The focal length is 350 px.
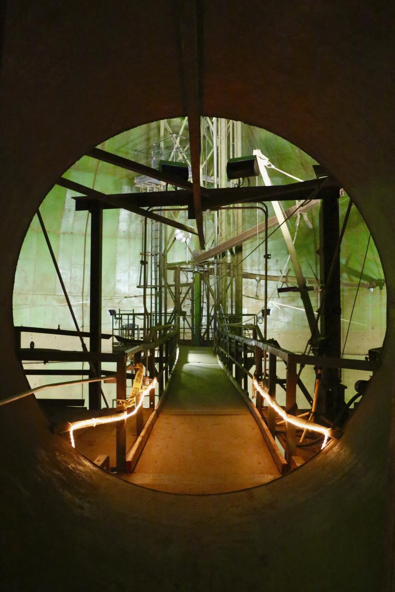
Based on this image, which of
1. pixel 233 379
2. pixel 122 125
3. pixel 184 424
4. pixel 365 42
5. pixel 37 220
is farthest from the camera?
pixel 37 220

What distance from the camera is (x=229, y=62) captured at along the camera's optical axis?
7.52 feet

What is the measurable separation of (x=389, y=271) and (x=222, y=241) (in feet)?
31.7

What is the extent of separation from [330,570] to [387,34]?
2273mm

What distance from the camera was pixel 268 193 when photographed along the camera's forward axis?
4410mm

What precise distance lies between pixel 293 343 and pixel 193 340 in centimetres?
458

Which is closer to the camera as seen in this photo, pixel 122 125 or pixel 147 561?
pixel 147 561

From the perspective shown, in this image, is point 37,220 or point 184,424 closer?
point 184,424

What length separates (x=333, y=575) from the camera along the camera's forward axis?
137cm

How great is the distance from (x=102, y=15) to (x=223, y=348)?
766 centimetres

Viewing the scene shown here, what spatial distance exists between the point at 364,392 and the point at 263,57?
2.26m

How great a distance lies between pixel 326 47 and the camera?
74.0 inches

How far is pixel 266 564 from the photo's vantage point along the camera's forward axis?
157 cm

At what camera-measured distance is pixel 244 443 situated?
11.8ft

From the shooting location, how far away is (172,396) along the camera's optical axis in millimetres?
5617

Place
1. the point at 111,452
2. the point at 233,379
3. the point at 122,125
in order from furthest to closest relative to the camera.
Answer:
the point at 233,379 > the point at 111,452 > the point at 122,125

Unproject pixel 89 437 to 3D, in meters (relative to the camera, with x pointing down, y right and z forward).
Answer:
(1.55, -1.18, 3.85)

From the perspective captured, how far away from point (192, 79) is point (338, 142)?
1.03 metres

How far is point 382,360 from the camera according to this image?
6.84 feet

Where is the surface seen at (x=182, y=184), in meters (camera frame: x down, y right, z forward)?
(-1.20, -0.16, 3.81)

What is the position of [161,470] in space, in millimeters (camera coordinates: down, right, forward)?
(1507, -315, 3043)

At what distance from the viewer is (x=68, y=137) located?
234 cm

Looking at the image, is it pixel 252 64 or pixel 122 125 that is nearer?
pixel 252 64
